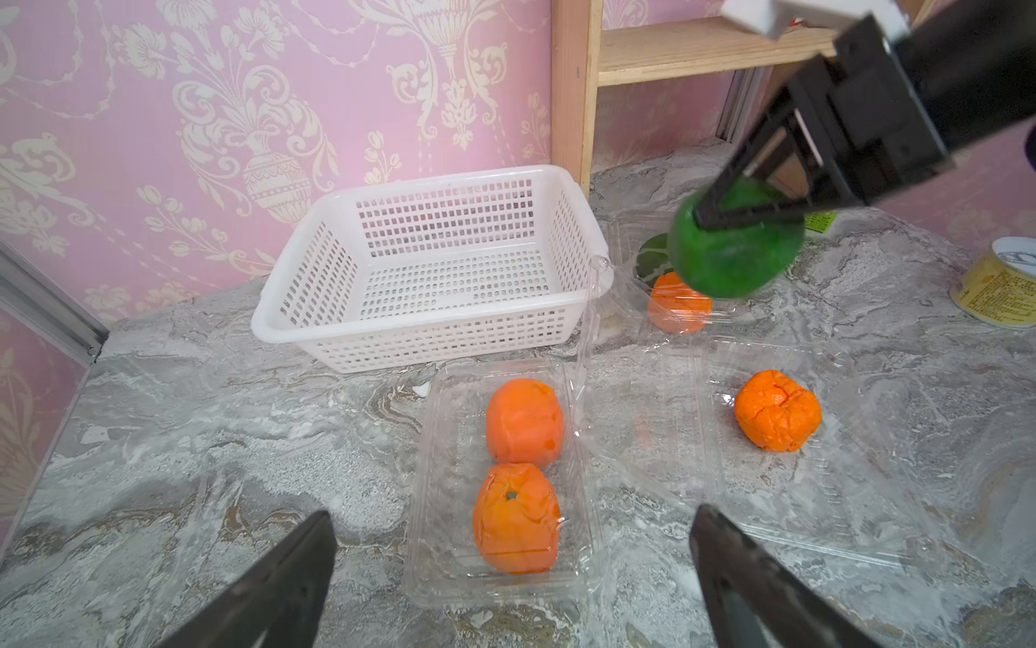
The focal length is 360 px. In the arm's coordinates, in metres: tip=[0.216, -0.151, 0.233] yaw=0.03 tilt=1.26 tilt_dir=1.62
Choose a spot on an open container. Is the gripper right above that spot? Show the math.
Open container: pixel (427, 504)
Where the gripper would land: (531, 642)
Offset right in the picture ≈ -0.089 m
Offset up in the picture ≈ 0.090 m
Picture right, in the arm's axes = (cos(yaw), sin(yaw)) = (cos(0.03), sin(0.03)) = (1.000, 0.030)
Picture up, in the arm's axes = (-sin(yaw), cos(yaw)) = (-0.030, 1.000)
Move = offset right × picture right + offset up × picture up = -0.089 × (1.000, 0.030) + 0.090 × (-0.030, 1.000) = (-0.092, 0.087) m
Target = tip + move = (0.216, -0.151) + (-0.092, 0.087) = (0.124, -0.064) m
Distance to move = √((-0.092)² + 0.087²) = 0.127 m
Lined up (within 0.02 m)? 0.127 ≥ 0.02, so no
